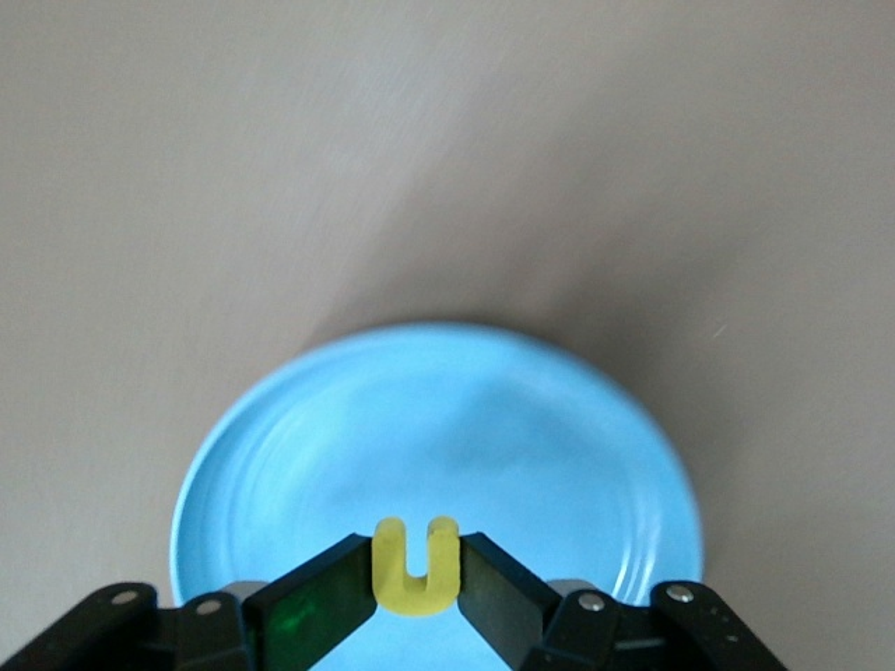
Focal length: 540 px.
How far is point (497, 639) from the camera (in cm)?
9.2
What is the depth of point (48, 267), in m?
0.196
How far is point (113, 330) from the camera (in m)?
0.202
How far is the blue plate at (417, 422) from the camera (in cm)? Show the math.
Real size: about 17.0 cm
Opposite edges: (193, 462), (679, 463)
Apparent size = sqrt((679 - 193)^2 + (463 - 462)^2) = 486 px
Distance = focal length * real size / apparent size = 540 * 17.0 / 486 = 18.9 cm
